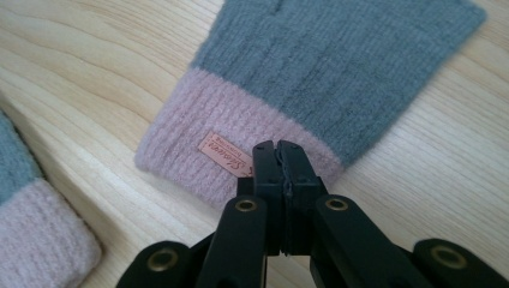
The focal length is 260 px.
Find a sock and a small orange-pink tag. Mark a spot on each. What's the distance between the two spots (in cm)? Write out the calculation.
Sock: at (310, 71), depth ≈ 12.9 cm
Small orange-pink tag: at (227, 155), depth ≈ 11.9 cm
Offset in the image plane ≈ 5.7 cm
Depth offset = 12.9 - 11.9 = 1.0 cm
Straight-line distance = √(offset in the image plane² + depth offset²) = √(5.7² + 1.0²) = 5.8 cm
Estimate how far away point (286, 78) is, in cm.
13.0
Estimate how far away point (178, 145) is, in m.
0.130
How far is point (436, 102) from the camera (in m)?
0.122
